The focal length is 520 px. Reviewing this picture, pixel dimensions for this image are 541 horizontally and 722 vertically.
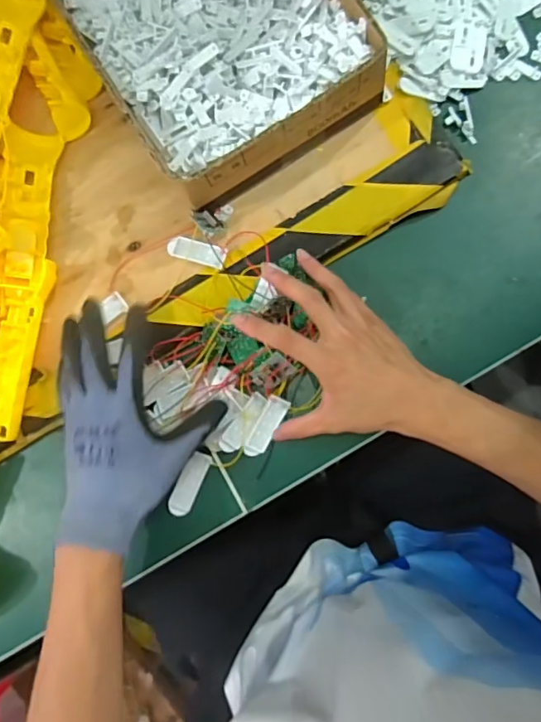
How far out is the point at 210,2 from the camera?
45.6 cm

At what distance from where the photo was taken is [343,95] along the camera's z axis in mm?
417

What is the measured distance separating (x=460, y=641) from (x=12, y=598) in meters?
0.391

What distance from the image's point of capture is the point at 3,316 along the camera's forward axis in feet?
1.602

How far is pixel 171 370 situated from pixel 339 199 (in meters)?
0.218

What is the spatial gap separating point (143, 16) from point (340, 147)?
21.1 cm

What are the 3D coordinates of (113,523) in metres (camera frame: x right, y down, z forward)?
(-0.116, 0.121, 0.402)

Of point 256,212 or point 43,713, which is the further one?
point 256,212

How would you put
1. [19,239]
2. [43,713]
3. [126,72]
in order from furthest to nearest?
[19,239] → [126,72] → [43,713]

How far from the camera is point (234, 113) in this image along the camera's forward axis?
0.455 m

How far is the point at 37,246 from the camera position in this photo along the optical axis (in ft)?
1.630

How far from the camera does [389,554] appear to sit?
1.737ft

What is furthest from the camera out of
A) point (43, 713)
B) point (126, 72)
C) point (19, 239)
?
point (19, 239)

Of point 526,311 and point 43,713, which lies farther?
point 526,311

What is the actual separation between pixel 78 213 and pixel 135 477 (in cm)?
26.6

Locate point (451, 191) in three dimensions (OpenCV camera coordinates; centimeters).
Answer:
(16.9, -15.8, 46.5)

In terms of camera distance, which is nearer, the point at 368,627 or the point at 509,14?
the point at 368,627

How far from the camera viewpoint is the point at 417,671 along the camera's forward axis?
13.42 inches

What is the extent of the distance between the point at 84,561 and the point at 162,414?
0.432ft

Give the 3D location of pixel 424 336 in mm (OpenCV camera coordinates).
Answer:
(140, -23, 459)

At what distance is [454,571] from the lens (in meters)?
0.479

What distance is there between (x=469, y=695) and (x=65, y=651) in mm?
276

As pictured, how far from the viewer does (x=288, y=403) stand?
0.467 meters
